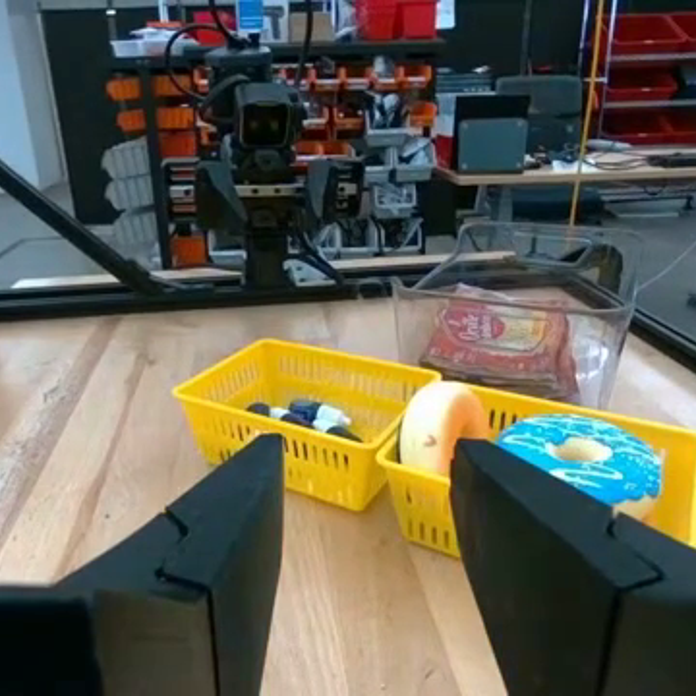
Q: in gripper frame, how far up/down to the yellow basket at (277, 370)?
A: 13.1 centimetres down
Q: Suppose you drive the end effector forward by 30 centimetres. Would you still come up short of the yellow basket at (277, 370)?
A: yes
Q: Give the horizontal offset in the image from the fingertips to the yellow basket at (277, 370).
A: 3.2 centimetres left
